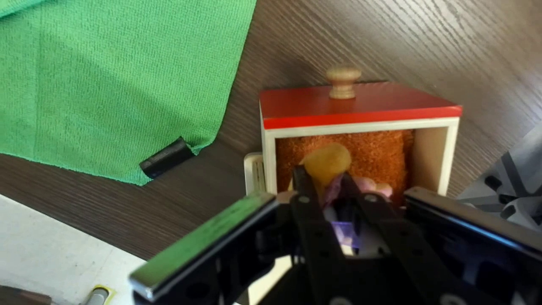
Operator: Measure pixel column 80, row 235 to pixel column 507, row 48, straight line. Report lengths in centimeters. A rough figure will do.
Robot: Looks like 141 centimeters.
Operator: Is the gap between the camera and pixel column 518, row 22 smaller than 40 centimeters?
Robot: Yes.
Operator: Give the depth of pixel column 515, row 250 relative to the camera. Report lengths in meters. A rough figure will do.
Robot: It's about 0.09 meters away.
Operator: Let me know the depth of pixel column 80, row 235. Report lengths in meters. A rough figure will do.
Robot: Close to 1.22 meters.
